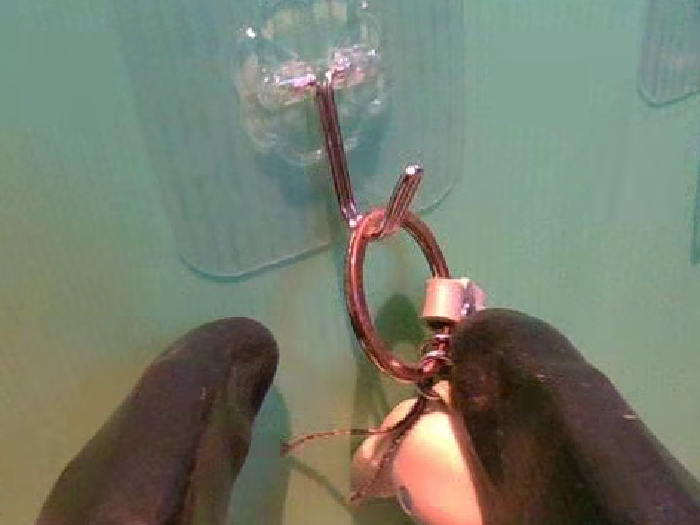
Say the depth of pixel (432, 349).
11.6 cm
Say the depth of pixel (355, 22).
9.6 cm
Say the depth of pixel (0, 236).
8.2 cm
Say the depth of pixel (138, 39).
8.1 cm
